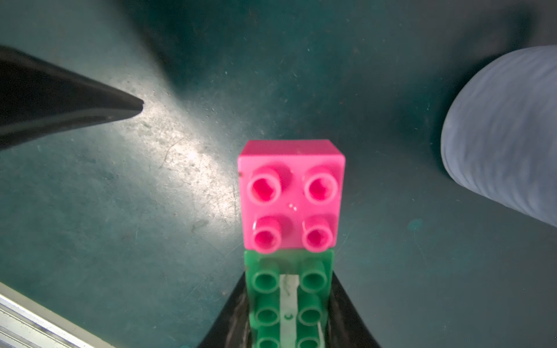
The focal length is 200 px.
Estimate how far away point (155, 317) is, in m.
0.213
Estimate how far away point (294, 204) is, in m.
0.064
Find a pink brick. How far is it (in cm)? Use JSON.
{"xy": [291, 173], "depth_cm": 6.2}
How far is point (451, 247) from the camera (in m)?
0.198
